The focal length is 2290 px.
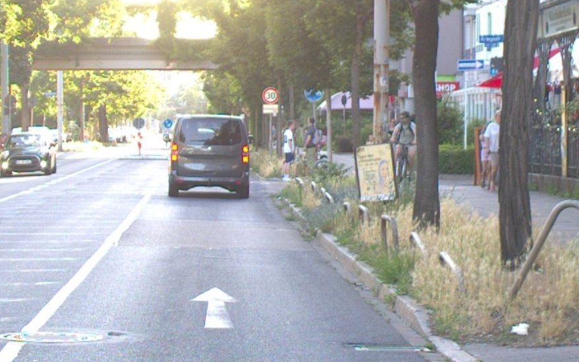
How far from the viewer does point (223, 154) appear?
5123 centimetres

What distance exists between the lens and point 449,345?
17.3 metres

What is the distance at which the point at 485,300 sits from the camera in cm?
1839

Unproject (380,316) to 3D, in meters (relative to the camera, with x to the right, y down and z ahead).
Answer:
(0.79, 1.17, 20.01)

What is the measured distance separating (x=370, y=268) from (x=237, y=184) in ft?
81.3

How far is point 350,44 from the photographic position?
42579mm

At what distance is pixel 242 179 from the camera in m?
51.4

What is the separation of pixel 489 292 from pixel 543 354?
2260 millimetres

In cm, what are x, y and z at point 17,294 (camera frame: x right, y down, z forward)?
(-255, 105, 2135)

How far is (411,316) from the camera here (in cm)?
2003

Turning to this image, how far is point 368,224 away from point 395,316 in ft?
42.7

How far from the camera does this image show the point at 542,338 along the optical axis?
17.0 metres

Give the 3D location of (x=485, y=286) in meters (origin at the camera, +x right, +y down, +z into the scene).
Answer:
(1.61, 0.86, 18.85)

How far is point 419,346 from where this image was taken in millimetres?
17158

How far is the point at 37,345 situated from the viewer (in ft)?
53.5
